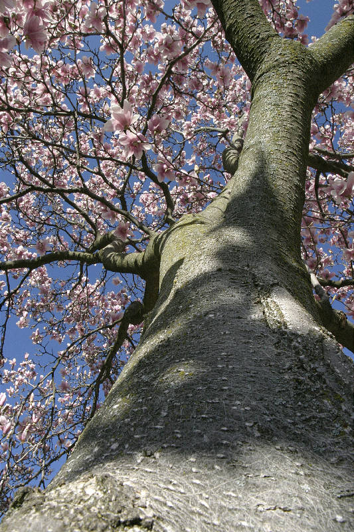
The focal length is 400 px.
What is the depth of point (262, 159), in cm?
69.4
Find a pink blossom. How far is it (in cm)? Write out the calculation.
Position in the image: (35, 34)
Endpoints: (31, 16), (39, 53)
Apparent span = √((39 − 31)² + (53 − 16)²) = 38 px
True span ≈ 10.0 cm
Distance from the camera = focal length × true span ÷ apparent span = 400 × 10.0 ÷ 38 = 105.3 cm
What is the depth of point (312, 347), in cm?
43.0
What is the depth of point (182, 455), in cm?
35.0
